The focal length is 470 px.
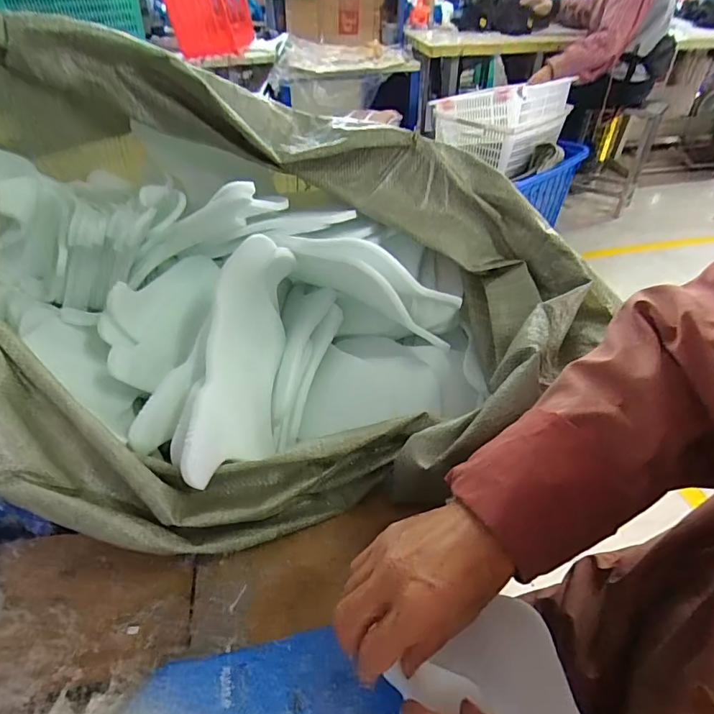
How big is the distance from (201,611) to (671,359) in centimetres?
40.9

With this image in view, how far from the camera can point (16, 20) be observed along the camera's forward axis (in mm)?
419

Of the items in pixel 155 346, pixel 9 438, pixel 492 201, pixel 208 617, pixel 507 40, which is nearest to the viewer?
pixel 9 438

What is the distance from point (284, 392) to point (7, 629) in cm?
35.4

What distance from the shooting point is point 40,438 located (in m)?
0.351

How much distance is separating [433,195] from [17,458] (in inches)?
18.86

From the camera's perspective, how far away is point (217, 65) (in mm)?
2180

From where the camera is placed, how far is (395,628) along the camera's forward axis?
0.266 meters

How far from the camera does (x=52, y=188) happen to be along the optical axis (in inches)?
23.10

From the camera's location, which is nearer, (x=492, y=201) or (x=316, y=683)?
(x=316, y=683)

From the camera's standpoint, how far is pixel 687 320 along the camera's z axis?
1.038 ft

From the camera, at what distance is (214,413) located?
402 mm

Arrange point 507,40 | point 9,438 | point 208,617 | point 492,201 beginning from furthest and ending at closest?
point 507,40, point 492,201, point 208,617, point 9,438

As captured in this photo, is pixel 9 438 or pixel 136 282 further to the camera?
pixel 136 282

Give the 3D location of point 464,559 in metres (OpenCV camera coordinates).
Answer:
(0.067, 0.127, 0.279)

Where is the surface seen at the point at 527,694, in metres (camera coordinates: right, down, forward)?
(0.127, 0.254, 0.324)

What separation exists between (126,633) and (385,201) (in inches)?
19.81

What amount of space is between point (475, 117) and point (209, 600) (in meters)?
1.920

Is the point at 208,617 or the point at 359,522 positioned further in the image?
the point at 359,522

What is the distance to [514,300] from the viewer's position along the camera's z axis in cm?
51.5

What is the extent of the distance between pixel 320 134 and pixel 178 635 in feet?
1.771

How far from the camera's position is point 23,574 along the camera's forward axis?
15.67 inches

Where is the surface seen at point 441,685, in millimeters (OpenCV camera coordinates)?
(60, 234, 307)
